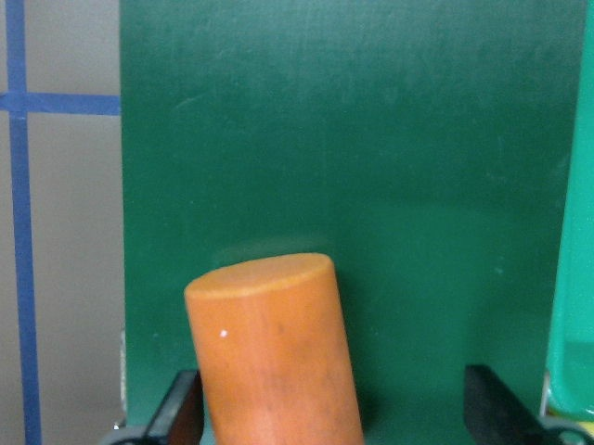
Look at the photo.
For alignment with the orange cylinder near column 266, row 324, how should the TCP move sideways and vertically in the tool frame in centimeters? Roughly is fine. -> left by 2, up by 4
Say the depth of the orange cylinder near column 266, row 324. [centimeters] Roughly is fine. -> 12
